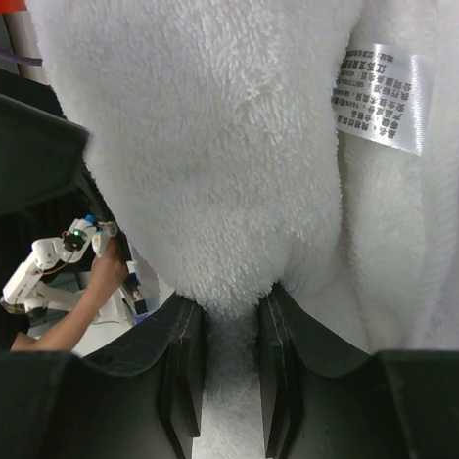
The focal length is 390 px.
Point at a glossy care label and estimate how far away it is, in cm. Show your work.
Position in the image: (379, 98)
Edge pixels: (371, 140), (397, 50)
Apparent size = √((397 − 371)² + (140 − 50)²) = 94 px
Real size ≈ 2.6 cm
Depth = focal length × real size ÷ apparent size = 390 × 2.6 ÷ 94 = 10.8 cm
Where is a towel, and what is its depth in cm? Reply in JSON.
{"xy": [218, 147], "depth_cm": 10.1}
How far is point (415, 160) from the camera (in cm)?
11.3
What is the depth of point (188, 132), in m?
0.099
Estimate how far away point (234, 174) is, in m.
0.104
